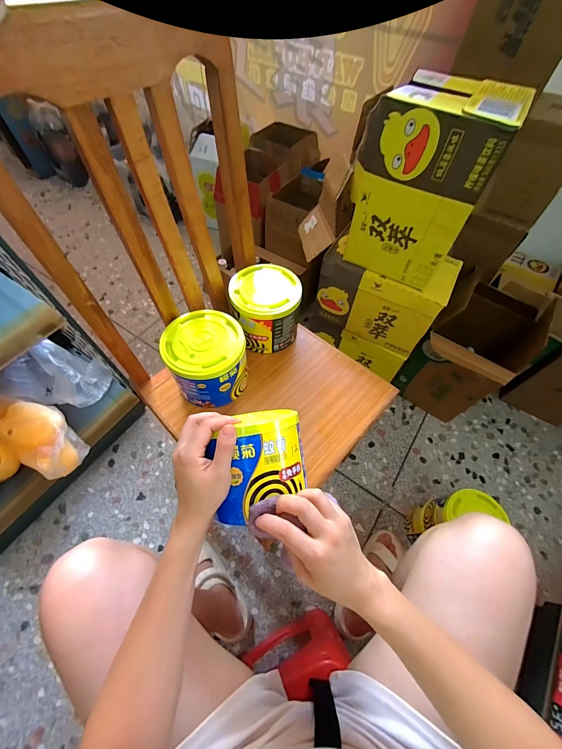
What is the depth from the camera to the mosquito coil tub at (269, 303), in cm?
59.7
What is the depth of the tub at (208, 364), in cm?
53.5
